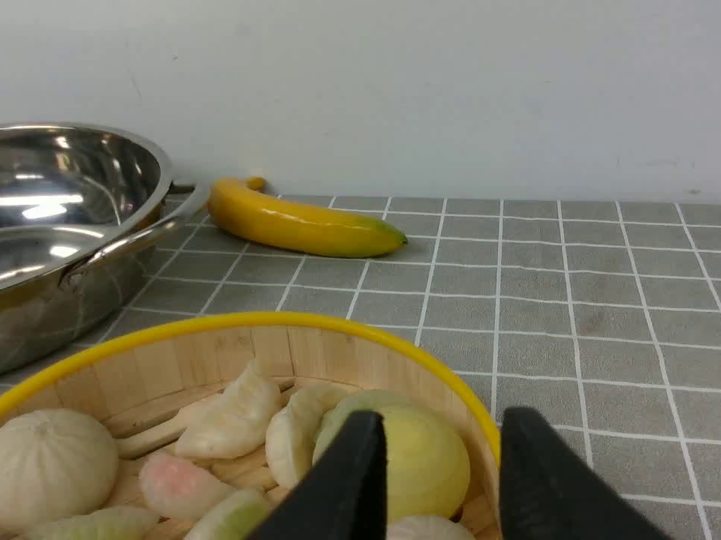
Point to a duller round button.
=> No duller round button in view, so I can't say.
Do you have the steamer in sight? (yes/no)
=> yes
Of the point at <78, 390> and the point at <22, 459>, which is a longer way from the camera?
=> My answer is the point at <78, 390>.
